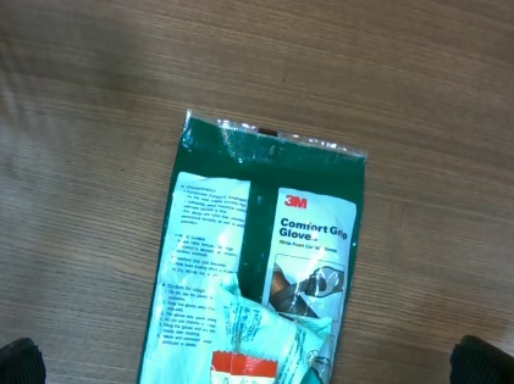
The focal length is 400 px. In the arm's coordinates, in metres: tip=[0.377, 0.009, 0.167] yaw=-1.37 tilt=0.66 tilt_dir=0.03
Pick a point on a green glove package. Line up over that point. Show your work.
Green glove package: pixel (264, 212)
Spot straight below the gripper: (219, 323)
Gap right in the image ~ 0.031 m
Gap up in the image ~ 0.072 m
Image right, in the arm's axes = (cos(yaw), sin(yaw)) = (cos(-1.37), sin(-1.37)) = (0.199, -0.980)
Image up, in the arm's axes = (-sin(yaw), cos(yaw)) = (0.980, 0.199)
Move = gap right * image right + gap up * image up = 0.031 * (0.199, -0.980) + 0.072 * (0.980, 0.199) = (0.077, -0.016) m
Goal = tip + move = (0.377, 0.009) + (0.077, -0.016) = (0.454, -0.007) m
Distance to move = sqrt(0.077**2 + (-0.016)**2) = 0.079 m
Lined up already (within 0.02 m)? 0.079 >= 0.02, so no
